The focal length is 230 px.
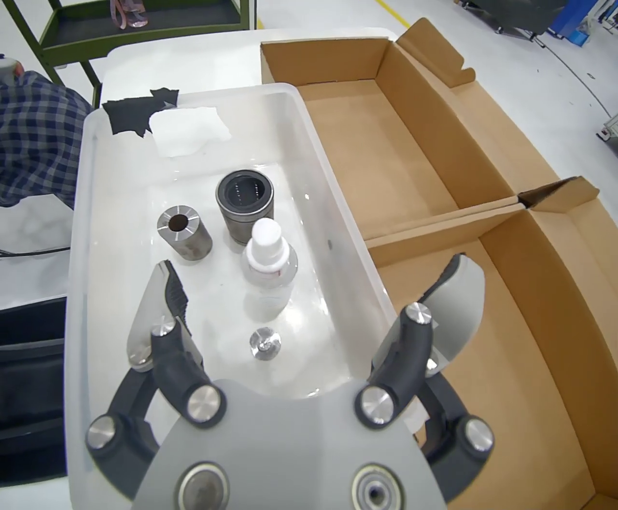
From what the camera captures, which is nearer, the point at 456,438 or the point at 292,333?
the point at 456,438

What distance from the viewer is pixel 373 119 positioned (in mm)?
364

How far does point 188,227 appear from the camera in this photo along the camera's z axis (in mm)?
211

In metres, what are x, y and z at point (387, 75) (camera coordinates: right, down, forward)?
(0.148, -0.286, 0.376)

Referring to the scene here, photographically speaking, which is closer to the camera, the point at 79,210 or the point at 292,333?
the point at 79,210

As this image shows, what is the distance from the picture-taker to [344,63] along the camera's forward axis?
1.220 ft

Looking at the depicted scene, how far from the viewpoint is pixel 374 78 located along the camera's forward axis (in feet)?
1.333

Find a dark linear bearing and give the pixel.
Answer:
(246,205)

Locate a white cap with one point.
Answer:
[267,239]

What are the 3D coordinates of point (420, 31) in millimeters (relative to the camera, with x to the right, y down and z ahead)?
(196, -348, 349)

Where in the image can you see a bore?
[185, 233]

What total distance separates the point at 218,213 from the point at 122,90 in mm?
292

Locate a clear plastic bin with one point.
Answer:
(81, 202)

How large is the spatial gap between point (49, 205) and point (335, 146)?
1.169 meters

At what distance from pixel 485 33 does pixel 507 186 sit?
361.8 cm

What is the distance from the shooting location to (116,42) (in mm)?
650

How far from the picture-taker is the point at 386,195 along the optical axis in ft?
0.998

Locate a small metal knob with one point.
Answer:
[264, 343]

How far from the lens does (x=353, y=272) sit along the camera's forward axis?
176 mm

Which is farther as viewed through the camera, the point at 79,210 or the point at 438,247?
the point at 438,247

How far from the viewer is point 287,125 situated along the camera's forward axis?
25.8 cm

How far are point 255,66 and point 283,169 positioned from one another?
0.803 ft
